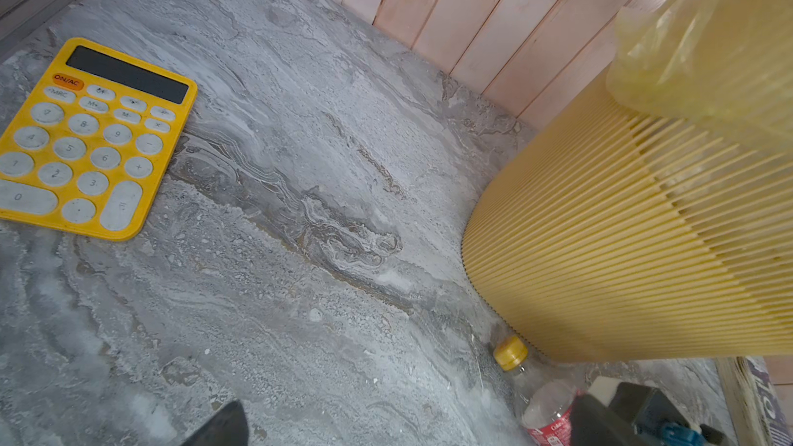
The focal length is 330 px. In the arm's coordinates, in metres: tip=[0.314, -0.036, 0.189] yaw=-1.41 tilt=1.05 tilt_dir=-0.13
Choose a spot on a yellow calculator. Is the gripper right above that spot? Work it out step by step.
Yellow calculator: at (72, 171)
Spot straight below the gripper: (292, 425)
Offset right in the picture ≈ -0.168 m
Offset up in the picture ≈ 0.140 m
Picture right, in the arm's axes = (cos(yaw), sin(yaw)) = (cos(-1.41), sin(-1.41)) = (0.160, -0.987)
Picture up, in the arm's axes = (-sin(yaw), cos(yaw)) = (0.987, 0.160)
Move = offset right * picture right + offset up * picture up = -0.168 * (0.160, -0.987) + 0.140 * (0.987, 0.160) = (0.111, 0.188) m
New position = tip + move = (0.314, -0.036) + (0.111, 0.188) = (0.425, 0.152) m
Length of the move = sqrt(0.111^2 + 0.188^2) = 0.218 m
Lined up (within 0.02 m)? 0.218 >= 0.02, so no
